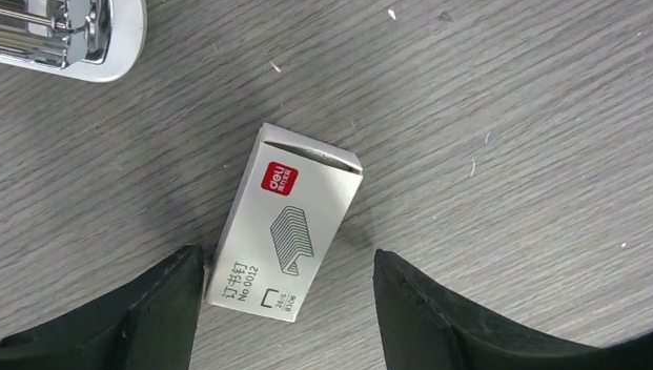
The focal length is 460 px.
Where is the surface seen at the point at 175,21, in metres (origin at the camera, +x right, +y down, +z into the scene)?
(-0.040, -0.043, 0.117)

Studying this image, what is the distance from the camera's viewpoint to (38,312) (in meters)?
0.147

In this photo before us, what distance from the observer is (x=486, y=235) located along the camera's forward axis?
16.3 cm

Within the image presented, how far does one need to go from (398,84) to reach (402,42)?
0.039ft

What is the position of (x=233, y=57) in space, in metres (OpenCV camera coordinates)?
(-0.026, -0.035, 0.124)

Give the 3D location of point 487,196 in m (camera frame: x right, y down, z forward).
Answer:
(0.054, 0.004, 0.156)

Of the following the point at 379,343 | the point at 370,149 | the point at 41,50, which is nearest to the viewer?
the point at 41,50

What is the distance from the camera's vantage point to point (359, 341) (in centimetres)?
17.5

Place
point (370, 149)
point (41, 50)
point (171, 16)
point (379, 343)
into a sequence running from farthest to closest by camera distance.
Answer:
point (379, 343)
point (370, 149)
point (171, 16)
point (41, 50)

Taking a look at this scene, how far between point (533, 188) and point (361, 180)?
2.54 inches

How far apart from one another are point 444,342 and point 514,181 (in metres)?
0.091

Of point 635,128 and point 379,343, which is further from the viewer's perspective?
point 379,343

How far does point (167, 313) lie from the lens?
104mm

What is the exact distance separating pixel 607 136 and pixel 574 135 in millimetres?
12

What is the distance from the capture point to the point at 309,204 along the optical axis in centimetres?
13.2

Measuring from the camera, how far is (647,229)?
17.3cm

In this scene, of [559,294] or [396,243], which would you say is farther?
[559,294]

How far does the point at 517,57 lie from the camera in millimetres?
138

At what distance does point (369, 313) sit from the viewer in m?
0.170

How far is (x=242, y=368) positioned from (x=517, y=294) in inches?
4.31

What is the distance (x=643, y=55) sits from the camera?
14.4cm

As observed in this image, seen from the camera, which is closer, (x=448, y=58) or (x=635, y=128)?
(x=448, y=58)
